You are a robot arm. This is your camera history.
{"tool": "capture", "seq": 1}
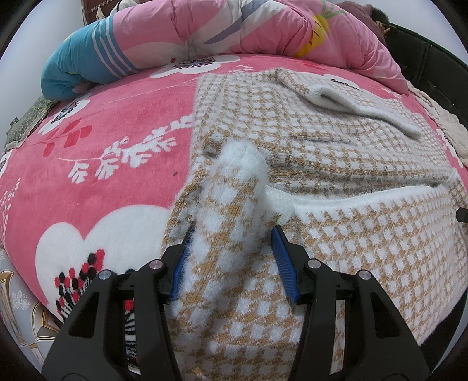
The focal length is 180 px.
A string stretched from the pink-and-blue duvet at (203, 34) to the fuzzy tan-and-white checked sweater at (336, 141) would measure 483 mm.
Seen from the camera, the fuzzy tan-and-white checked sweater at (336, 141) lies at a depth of 145 mm.
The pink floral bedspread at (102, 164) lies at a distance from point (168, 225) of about 137 mm.
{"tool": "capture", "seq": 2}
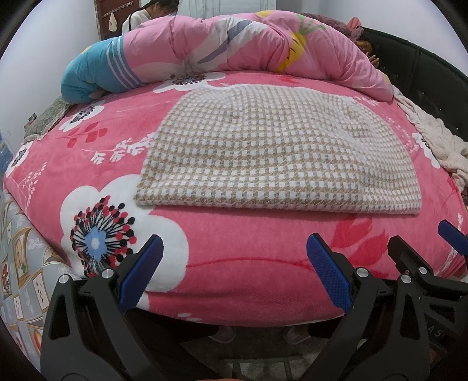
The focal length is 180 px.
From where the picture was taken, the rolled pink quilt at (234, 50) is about 493 mm away.
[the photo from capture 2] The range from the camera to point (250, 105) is 275 mm.
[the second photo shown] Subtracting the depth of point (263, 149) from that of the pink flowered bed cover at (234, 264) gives -54 mm.
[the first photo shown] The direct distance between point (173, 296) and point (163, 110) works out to 235 mm.
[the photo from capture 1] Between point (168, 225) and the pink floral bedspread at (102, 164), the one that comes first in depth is point (168, 225).
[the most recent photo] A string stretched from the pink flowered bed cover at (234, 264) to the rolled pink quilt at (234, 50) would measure 638 mm.
